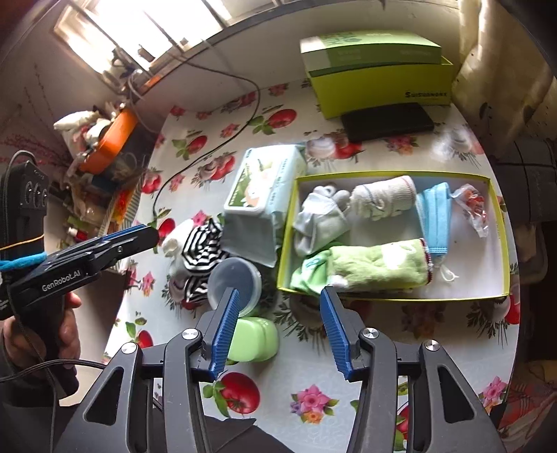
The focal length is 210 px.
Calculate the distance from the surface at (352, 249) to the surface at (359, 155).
Approximately 6.7 in.
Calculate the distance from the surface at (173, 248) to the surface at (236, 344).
Approximately 7.0 in.
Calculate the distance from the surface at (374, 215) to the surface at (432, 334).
Approximately 6.2 in.
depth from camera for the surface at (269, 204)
Approximately 10.0 in.
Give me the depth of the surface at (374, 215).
Approximately 9.1 in.
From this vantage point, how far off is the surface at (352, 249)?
Approximately 8.6 in.
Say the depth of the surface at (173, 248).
Approximately 11.9 in.
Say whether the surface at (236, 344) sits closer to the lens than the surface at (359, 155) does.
Yes.
